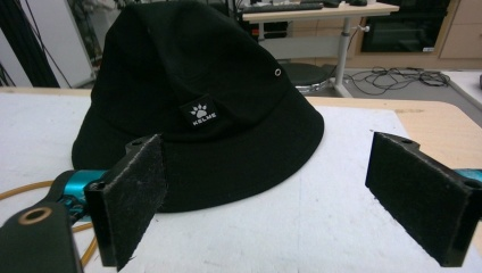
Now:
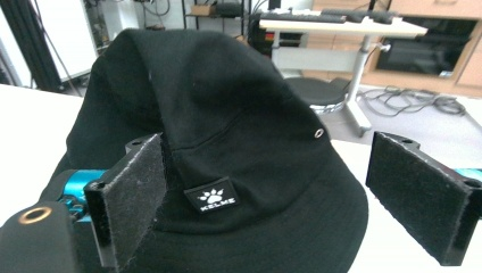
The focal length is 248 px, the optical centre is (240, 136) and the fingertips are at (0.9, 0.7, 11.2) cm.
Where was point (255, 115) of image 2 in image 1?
[227, 61]
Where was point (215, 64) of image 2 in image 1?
[193, 22]
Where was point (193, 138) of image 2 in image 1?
[183, 73]
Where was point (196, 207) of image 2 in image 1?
[189, 122]
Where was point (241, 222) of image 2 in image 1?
[223, 131]
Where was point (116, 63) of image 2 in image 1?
[123, 29]
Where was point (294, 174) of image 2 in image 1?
[262, 101]
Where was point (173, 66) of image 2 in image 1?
[163, 23]
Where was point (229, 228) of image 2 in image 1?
[214, 135]
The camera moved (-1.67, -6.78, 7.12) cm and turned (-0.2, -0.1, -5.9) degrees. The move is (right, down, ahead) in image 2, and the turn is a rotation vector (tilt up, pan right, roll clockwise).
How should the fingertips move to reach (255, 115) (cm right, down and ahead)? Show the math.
In image 1: (227, 61)
Lens distortion: small
Without the rotation = (227, 61) rotated by (0.2, 0.1, 5.9) degrees = (235, 59)
Parallax in y = 59 - 115 = -56 px
Pixels from centre = 59 - 136 = -77 px
Depth = (focal length × move down - pixels from centre × move ahead) / parallax = (248 × (-6.78) - (-77) × 7.12) / (-56) = (-1681.44 - (-548.24)) / (-56) = -1133.2 / (-56) = 20.2 cm
Right of the camera = (x - centre x) × depth / focal length = (255 - 240) × 20.2 / 248 = 1.2 cm
Down from the camera = (y - centre y) × depth / focal length = (115 - 136) × 20.2 / 248 = -1.7 cm
From the fingertips = (right, down, depth) - fingertips = (1.2, -1.7, 20.2) - (0.9, 0.7, 11.2) = (0.3, -2.4, 9.0) cm
Would the fingertips close on that exact spot? no
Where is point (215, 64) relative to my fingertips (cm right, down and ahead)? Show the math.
In image 1: (193, 22)
Lens distortion: small
Without the rotation = (193, 22) rotated by (0.2, 0.1, 5.9) degrees = (205, 17)
Parallax in y = 17 - 64 = -47 px
Pixels from centre = 17 - 136 = -119 px
Depth = (focal length × move down - pixels from centre × move ahead) / parallax = (248 × (-6.78) - (-119) × 7.12) / (-47) = (-1681.44 - (-847.28)) / (-47) = -834.16 / (-47) = 17.7 cm
Right of the camera = (x - centre x) × depth / focal length = (215 - 240) × 17.7 / 248 = -1.8 cm
Down from the camera = (y - centre y) × depth / focal length = (64 - 136) × 17.7 / 248 = -5.1 cm
From the fingertips = (right, down, depth) - fingertips = (-1.8, -5.1, 17.7) - (0.9, 0.7, 11.2) = (-2.7, -5.8, 6.5) cm
Would the fingertips close on that exact spot? no
